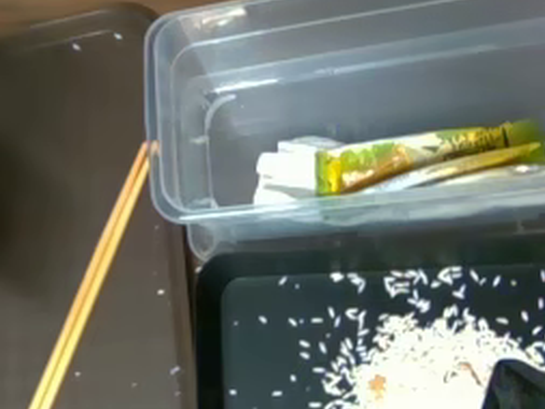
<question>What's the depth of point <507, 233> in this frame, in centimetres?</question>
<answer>Roughly 46.1 centimetres.</answer>
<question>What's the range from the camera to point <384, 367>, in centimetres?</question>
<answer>I'd say 44.6 centimetres.</answer>
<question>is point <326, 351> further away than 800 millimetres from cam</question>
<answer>No</answer>
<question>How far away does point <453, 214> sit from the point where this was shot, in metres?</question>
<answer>It's roughly 0.440 metres from the lens.</answer>
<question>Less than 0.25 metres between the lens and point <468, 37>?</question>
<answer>No</answer>
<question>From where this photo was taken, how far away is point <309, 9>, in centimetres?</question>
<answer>That's 43.7 centimetres.</answer>
